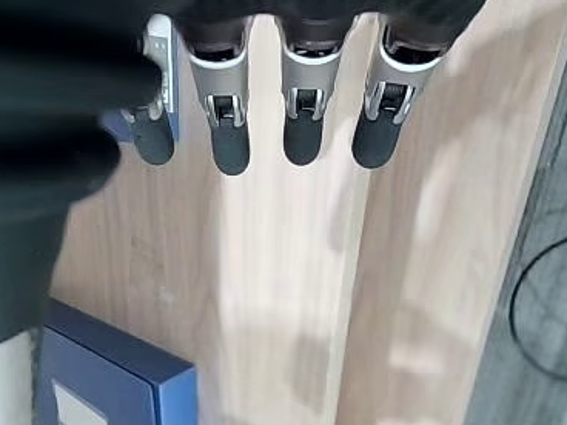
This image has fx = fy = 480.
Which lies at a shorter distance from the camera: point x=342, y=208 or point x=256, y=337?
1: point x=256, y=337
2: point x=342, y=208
2
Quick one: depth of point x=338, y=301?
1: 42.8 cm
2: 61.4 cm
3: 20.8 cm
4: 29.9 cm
4
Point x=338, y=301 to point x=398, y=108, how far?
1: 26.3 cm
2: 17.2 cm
2
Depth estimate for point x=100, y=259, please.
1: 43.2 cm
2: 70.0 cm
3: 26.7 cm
1
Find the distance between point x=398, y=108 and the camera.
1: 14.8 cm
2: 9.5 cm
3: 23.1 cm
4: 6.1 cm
1
